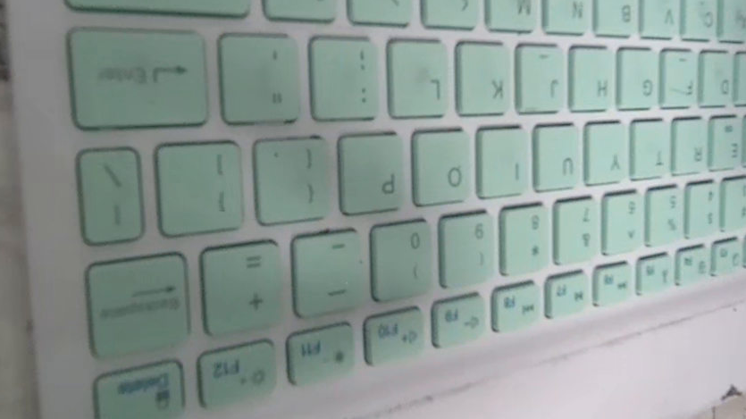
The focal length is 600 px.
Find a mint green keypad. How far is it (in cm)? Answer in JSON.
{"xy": [368, 155], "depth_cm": 11.6}
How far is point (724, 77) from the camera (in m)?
0.17
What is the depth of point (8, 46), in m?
0.09
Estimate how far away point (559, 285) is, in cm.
14.4
